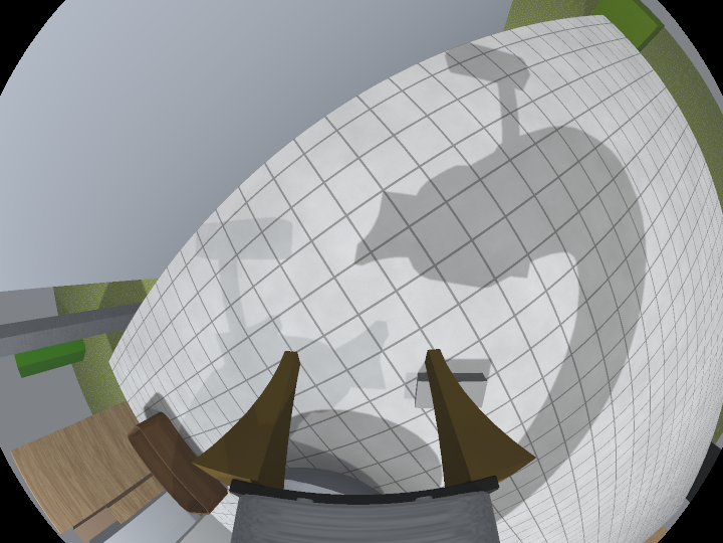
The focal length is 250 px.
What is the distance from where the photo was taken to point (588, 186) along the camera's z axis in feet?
0.48

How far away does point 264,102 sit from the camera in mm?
313

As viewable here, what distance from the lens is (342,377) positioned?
0.19 meters

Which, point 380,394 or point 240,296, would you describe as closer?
point 380,394

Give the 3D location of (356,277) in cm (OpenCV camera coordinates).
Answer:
(-0.3, 0.4, 18.7)

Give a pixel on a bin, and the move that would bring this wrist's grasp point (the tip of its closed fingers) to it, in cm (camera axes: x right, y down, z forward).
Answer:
[177,463], offset (-26.0, 22.4, 8.2)

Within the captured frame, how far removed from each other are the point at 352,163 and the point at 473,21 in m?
0.51

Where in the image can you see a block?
(465, 379)

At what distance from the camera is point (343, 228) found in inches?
7.40

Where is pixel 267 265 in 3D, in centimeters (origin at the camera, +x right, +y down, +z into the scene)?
(-7.9, -0.5, 20.2)

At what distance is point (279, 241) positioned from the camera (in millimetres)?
199

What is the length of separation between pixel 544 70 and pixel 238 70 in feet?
1.20

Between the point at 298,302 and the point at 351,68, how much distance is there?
0.41m

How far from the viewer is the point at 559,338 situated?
15.7 centimetres

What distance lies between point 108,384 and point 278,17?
2.93m

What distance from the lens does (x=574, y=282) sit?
0.15m

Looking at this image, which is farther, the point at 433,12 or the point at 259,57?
the point at 433,12

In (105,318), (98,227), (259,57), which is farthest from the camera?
(105,318)

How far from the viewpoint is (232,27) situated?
162mm
